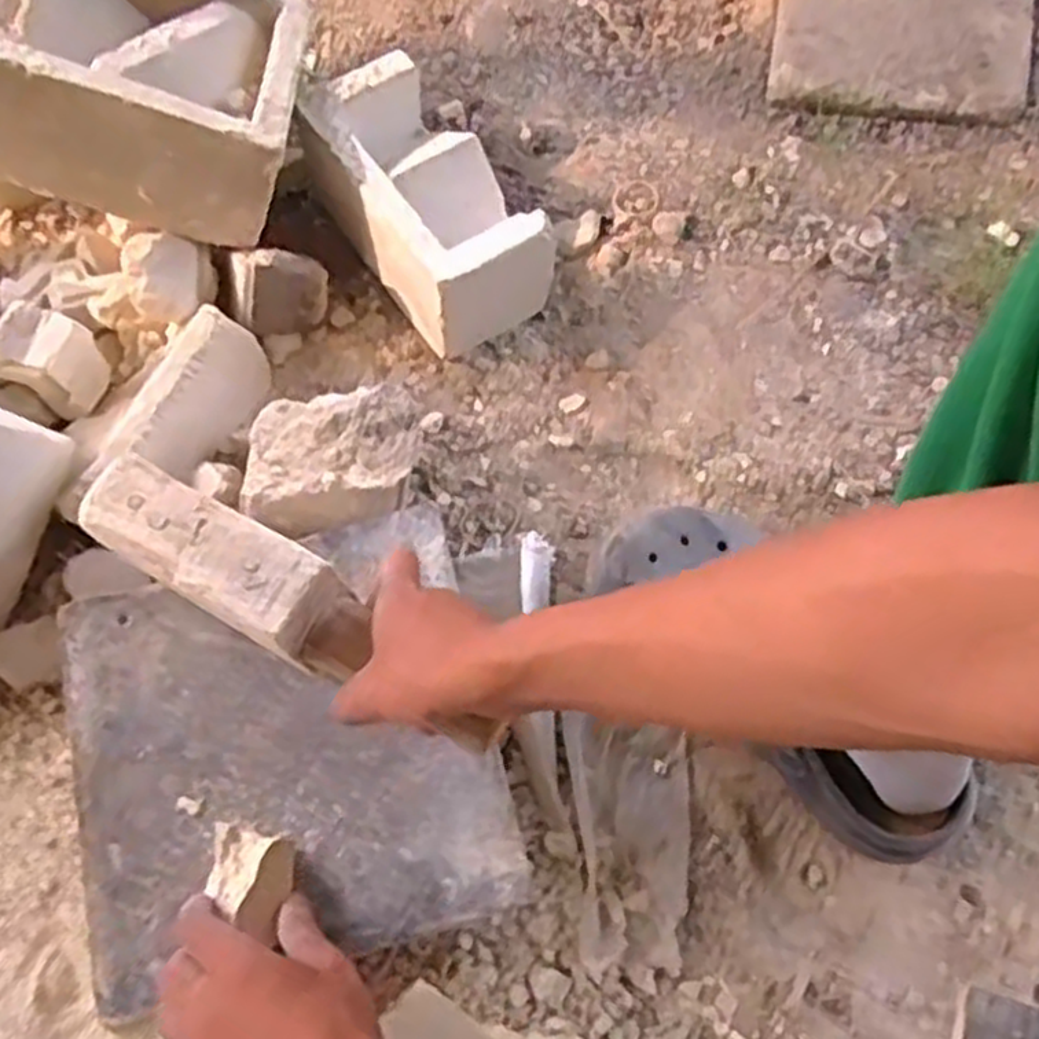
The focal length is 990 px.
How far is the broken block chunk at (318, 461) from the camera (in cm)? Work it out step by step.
Edge pixels: (246, 461), (416, 461)
Real size ~ 11.0 cm
Size in pixels = 416 - 246 = 170 px
Depth = focal length * real size / size in pixels = 990 * 11.0 / 170 = 64.1 cm
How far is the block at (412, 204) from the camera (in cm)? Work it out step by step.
Edge pixels: (306, 82), (500, 334)
Real size ~ 24.8 cm
Size in pixels = sqrt((500 - 306)**2 + (334 - 82)**2) = 318 px
Depth = focal length * real size / size in pixels = 990 * 24.8 / 318 = 77.2 cm
